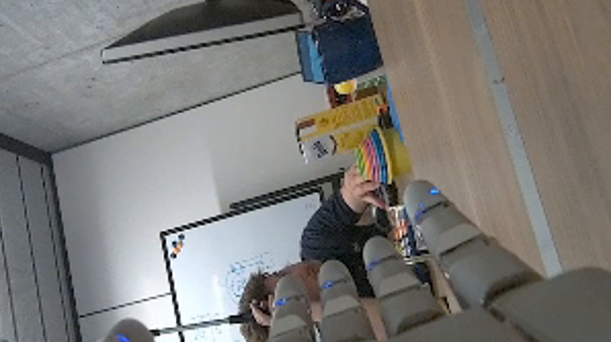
### Where along the depth axis is the spot at (189, 197), counting from the camera?
A) 2.3 meters
B) 1.5 meters
A

### what is distance of the spot at (87, 91) to the camera
A) 1.2 meters
B) 2.0 meters
C) 0.7 meters
D) 3.2 meters
B

### How far is the spot at (593, 19) from me, looking through this camera?
A) 0.3 meters
B) 0.2 meters
C) 0.1 meters
B

### Estimate the distance between the camera and the spot at (294, 152).
A) 4.8 meters
B) 1.2 meters
C) 2.4 meters
D) 9.6 meters
C

### Pick the farther one: the spot at (74, 80) or the spot at (91, 166).
A) the spot at (74, 80)
B) the spot at (91, 166)
B

